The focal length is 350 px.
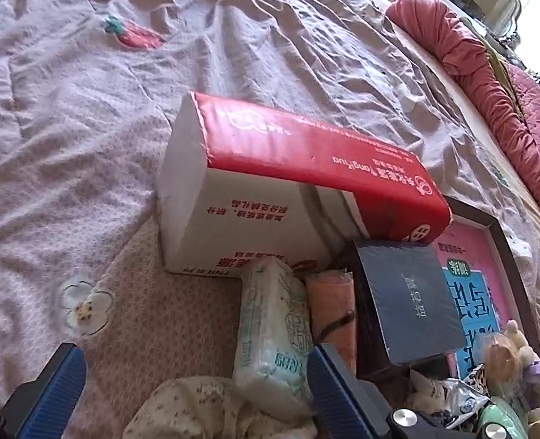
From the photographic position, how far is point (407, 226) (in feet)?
0.679

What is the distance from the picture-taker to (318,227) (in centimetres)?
18.0

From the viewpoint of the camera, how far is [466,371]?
0.254 metres

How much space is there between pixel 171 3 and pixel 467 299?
482mm

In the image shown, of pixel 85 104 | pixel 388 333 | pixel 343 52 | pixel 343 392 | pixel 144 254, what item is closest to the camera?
pixel 343 392

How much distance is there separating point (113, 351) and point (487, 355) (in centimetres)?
28.9

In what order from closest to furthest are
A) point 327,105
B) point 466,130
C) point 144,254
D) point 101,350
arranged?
1. point 101,350
2. point 144,254
3. point 327,105
4. point 466,130

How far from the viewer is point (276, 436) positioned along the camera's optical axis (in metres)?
0.143

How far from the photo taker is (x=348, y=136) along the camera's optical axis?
212mm

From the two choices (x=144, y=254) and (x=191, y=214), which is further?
(x=144, y=254)

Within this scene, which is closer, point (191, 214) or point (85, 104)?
point (191, 214)

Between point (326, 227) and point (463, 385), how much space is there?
0.474ft

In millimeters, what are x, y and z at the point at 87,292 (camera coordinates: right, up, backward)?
(-92, -36, -156)

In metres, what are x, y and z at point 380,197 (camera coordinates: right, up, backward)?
(0.062, 0.013, -0.187)

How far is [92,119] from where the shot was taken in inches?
8.76

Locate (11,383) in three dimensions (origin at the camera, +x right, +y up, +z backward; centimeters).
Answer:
(-11.2, -7.2, -10.9)

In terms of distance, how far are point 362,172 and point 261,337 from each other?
4.14 inches

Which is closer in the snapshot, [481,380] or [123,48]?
[481,380]

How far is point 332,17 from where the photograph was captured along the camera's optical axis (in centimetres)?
64.8

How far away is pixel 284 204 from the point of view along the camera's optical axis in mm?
163

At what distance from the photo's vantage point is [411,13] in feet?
3.178

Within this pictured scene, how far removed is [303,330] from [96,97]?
229mm

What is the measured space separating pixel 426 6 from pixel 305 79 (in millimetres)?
911
